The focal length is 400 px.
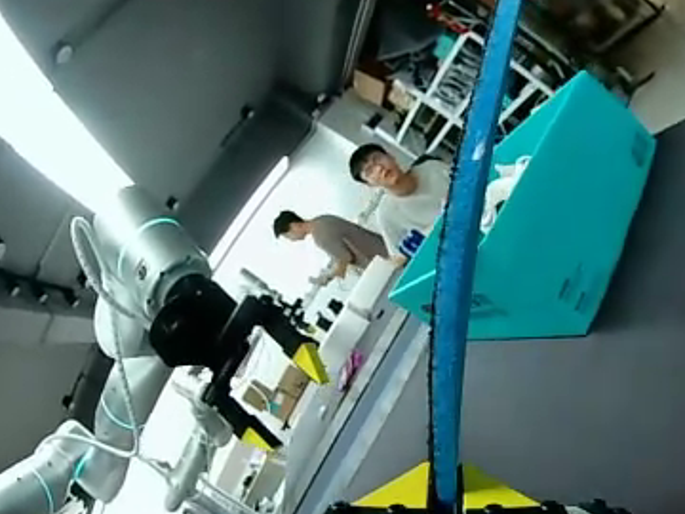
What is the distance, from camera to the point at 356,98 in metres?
5.333

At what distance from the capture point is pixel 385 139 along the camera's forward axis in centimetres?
516.2

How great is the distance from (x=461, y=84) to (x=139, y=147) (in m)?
3.179

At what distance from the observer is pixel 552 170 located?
34.9 cm

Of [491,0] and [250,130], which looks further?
[250,130]

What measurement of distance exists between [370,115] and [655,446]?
5.522 metres

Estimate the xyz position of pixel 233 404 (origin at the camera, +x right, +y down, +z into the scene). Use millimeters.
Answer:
(-122, 148, 393)

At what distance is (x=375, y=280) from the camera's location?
8.697 feet

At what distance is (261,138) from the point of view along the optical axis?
5.124 m

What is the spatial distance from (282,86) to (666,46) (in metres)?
4.658

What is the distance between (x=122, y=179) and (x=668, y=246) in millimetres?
2604

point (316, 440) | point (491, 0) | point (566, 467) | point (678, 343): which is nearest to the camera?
point (678, 343)

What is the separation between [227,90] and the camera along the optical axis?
4323 millimetres

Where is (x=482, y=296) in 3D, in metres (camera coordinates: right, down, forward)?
(0.148, 0.040, 0.405)

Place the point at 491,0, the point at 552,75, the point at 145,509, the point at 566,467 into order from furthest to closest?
the point at 145,509 → the point at 552,75 → the point at 491,0 → the point at 566,467

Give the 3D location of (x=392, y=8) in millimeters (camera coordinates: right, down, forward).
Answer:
(294, -2291, 3159)

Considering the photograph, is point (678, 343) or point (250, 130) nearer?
point (678, 343)

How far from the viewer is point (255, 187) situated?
5003 mm

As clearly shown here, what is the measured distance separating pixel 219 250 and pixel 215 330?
15.193 ft

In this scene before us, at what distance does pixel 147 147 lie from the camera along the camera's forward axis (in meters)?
3.712

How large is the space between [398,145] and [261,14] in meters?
2.457

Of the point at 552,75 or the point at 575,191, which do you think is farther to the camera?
the point at 552,75

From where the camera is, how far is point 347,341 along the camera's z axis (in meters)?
2.007
